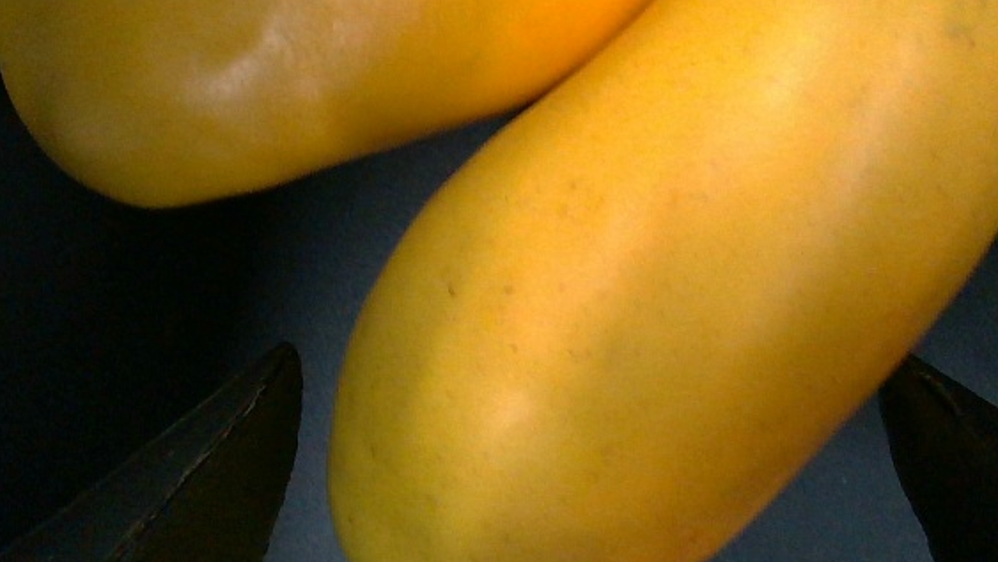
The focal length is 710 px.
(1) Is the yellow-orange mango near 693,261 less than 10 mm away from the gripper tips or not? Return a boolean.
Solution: false
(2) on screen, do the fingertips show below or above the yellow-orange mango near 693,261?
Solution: below
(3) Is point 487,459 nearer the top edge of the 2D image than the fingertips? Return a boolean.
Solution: false
